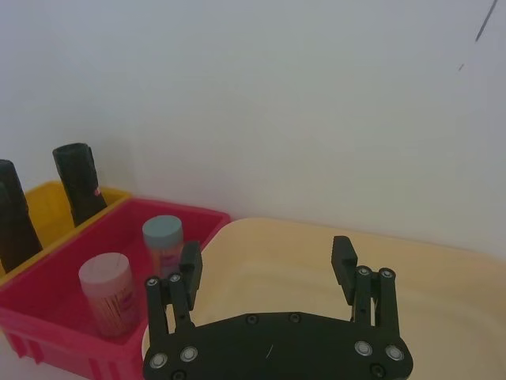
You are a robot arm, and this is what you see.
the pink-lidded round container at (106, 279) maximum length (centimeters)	9.0
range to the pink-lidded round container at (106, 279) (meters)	0.309
